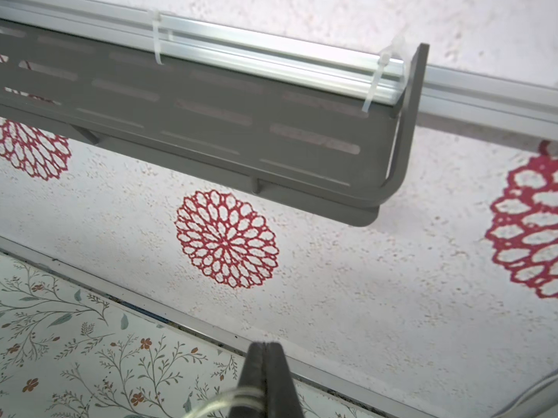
[request] How far is pixel (355, 158) from where the picture was taken? [centimeters] Digits only.
[reply] 20.2
[request] From where this photo was taken, how far away is pixel (164, 69)? [centimeters] Digits only.
[reply] 23.9
[request] How far from the camera would you say pixel (415, 92) is? [centimeters] Digits only.
[reply] 17.2
[request] Tell me the distance from the camera to pixel (314, 364). [centimeters] Digits only.
[reply] 44.5
[request] Pick the farther one: pixel (195, 321) or pixel (424, 153).
[reply] pixel (195, 321)
